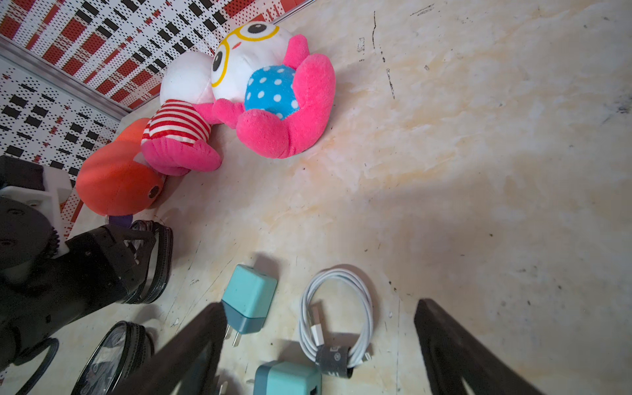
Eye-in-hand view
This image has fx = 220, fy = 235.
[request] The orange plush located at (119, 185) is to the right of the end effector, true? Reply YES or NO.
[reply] NO
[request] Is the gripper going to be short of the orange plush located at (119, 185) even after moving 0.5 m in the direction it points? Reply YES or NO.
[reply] NO
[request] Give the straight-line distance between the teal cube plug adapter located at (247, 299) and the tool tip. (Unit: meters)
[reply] Roughly 0.128 m
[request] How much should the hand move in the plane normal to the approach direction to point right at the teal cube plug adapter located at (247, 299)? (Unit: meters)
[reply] 0.065 m left and 0.080 m down
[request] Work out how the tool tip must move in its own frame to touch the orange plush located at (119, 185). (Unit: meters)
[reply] 0.281 m left, 0.040 m down and 0.217 m forward
